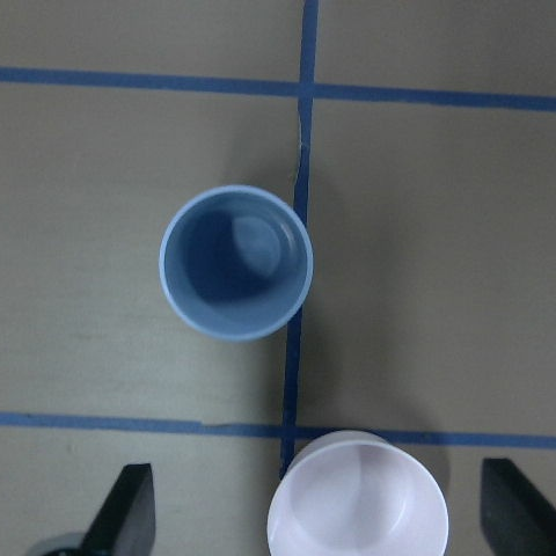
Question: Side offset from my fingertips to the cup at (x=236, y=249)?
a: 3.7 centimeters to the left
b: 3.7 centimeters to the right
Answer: a

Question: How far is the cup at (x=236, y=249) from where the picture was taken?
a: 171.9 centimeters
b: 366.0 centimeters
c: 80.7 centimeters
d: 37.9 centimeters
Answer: d

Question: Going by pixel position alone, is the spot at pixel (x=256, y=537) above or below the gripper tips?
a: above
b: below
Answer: b

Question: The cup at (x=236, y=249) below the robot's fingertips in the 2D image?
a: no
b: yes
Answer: a

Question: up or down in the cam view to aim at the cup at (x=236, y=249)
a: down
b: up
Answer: b

